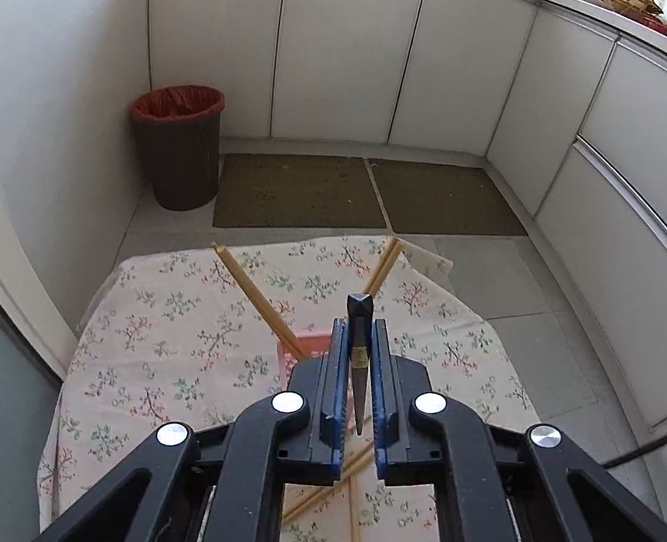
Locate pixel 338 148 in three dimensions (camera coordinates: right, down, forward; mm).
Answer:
(14, -428, 1248)

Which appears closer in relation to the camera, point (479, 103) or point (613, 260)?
point (613, 260)

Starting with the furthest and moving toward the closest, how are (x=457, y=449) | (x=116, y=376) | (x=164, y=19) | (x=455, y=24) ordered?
(x=455, y=24), (x=164, y=19), (x=116, y=376), (x=457, y=449)

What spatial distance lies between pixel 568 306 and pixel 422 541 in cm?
88.0

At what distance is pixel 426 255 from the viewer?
680 millimetres

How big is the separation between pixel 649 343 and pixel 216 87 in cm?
137.3

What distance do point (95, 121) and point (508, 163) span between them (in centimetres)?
126.7

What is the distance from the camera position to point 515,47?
958mm

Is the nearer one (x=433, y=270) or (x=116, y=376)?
(x=116, y=376)

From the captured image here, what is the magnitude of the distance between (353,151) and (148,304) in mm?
978

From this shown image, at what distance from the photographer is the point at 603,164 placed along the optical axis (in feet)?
2.404

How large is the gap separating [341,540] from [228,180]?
1.048m

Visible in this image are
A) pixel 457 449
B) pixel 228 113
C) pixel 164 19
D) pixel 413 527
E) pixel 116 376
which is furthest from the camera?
pixel 228 113

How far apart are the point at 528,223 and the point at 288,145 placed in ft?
2.845

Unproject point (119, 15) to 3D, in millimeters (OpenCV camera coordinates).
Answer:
(-539, -594, 622)

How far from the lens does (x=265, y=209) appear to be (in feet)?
3.456

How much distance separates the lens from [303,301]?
1.702 feet

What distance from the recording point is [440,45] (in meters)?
0.963

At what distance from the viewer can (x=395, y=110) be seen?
1.139 m

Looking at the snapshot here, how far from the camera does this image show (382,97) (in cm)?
109.5

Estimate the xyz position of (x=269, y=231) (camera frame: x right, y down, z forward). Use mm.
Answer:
(-175, -104, 990)

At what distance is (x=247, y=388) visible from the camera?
1.403 feet

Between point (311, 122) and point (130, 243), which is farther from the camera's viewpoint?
point (311, 122)
